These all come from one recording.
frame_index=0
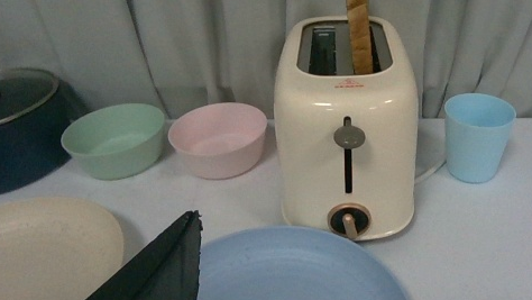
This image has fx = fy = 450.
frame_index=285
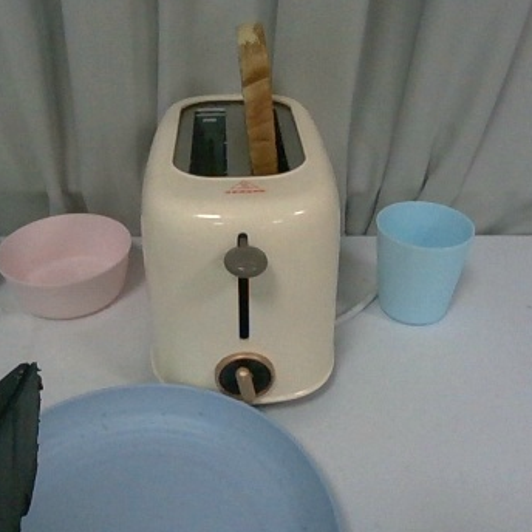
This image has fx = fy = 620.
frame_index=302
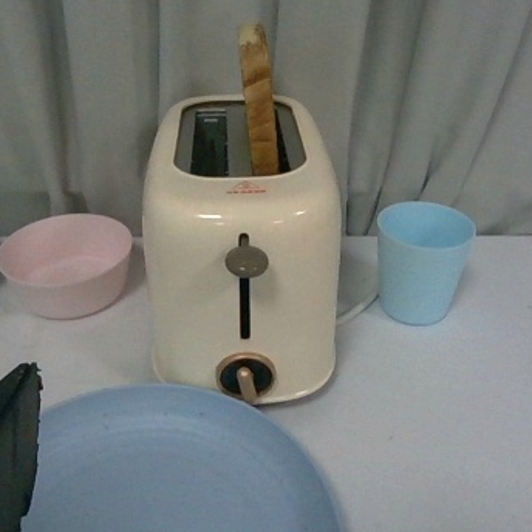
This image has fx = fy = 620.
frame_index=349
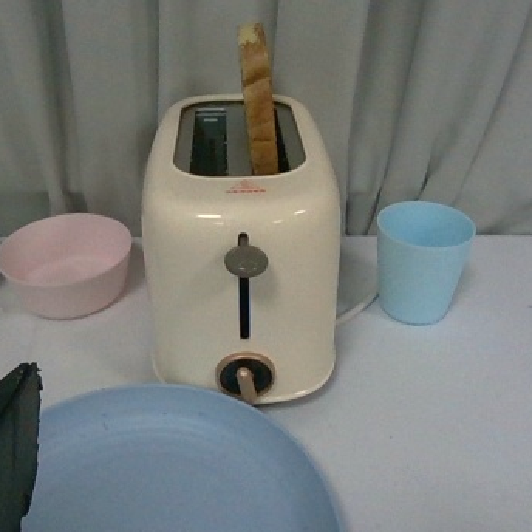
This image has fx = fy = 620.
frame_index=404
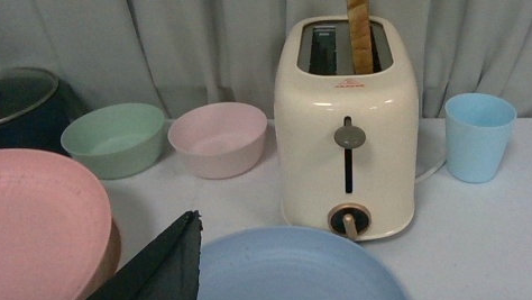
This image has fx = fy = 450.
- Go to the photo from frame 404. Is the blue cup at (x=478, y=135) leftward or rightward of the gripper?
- Right, as far as I can tell.
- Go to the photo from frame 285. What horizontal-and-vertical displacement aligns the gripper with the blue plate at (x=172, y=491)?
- You'd go 1.4 inches left and 10.0 inches down.
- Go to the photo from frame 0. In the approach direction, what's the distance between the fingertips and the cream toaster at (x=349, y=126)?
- Something like 8.7 inches.
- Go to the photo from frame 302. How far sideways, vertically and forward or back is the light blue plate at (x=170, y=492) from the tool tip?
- Move the gripper 1.4 inches left, 10.0 inches down and 6.5 inches forward.
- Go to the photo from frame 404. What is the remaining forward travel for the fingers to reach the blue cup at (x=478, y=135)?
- The blue cup at (x=478, y=135) is 12.6 inches ahead.
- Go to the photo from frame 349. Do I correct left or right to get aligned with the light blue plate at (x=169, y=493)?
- Left, as far as I can tell.
